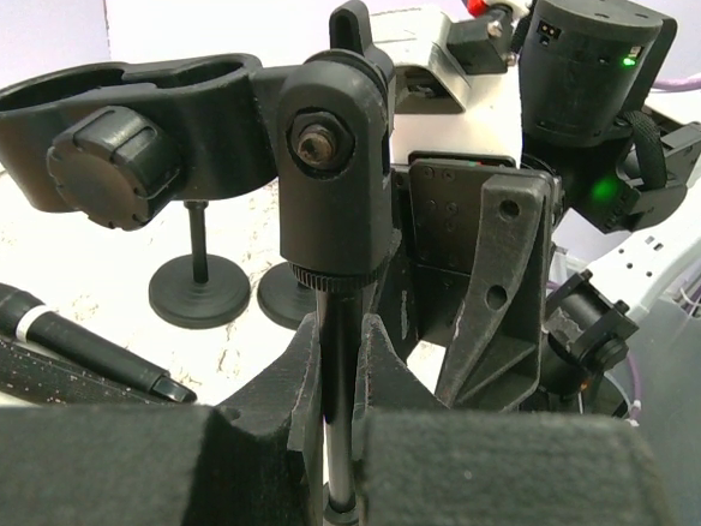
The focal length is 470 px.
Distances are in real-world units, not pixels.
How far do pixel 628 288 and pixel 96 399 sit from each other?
0.488 metres

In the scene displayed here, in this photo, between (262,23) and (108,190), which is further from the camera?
(262,23)

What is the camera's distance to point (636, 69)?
0.677 ft

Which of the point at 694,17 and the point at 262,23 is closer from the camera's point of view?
the point at 694,17

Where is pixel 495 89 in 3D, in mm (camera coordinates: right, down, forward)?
(54, -65, 175)

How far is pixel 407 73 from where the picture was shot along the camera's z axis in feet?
0.551

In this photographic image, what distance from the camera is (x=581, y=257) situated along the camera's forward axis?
2.542 feet

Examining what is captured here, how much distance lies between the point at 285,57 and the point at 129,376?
52.2 cm

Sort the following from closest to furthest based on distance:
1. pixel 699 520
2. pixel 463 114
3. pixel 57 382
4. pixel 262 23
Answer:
1. pixel 463 114
2. pixel 57 382
3. pixel 699 520
4. pixel 262 23

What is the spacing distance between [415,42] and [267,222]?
0.545 meters

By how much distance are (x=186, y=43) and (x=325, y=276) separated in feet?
2.619

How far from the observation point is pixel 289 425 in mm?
68

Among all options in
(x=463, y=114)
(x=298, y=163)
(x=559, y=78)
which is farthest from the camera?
(x=559, y=78)

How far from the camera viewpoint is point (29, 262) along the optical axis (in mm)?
539

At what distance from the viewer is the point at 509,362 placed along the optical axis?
7.62 inches

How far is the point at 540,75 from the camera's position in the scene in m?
0.214

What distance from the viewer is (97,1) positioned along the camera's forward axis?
746 mm

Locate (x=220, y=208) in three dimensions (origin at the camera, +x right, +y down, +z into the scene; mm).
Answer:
(-188, -79, 689)

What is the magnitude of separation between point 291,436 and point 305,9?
28.64 inches

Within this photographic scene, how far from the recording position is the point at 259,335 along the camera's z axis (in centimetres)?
52.7

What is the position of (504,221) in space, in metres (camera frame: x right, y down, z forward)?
(0.056, -0.015, 0.168)

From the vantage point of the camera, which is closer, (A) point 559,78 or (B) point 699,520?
(A) point 559,78

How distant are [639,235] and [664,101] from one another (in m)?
0.180
